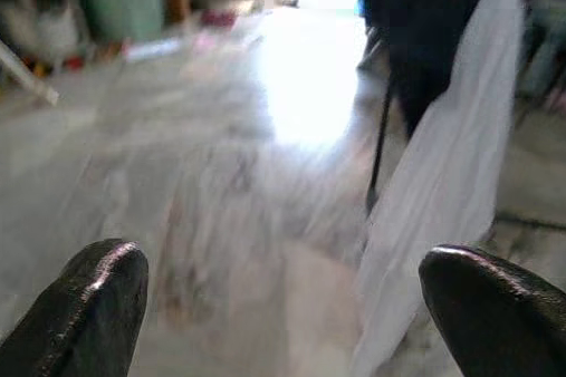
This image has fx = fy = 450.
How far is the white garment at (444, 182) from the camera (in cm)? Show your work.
Actual size: about 11.9 cm
Edges: (401, 160), (493, 207)
Size in pixels = sqrt((493 - 401)^2 + (207 - 160)^2) = 103 px
Depth = focal length * actual size / size in pixels = 450 * 11.9 / 103 = 52.0 cm
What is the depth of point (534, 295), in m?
0.072
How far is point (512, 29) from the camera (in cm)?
41.8
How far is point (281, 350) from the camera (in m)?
0.932
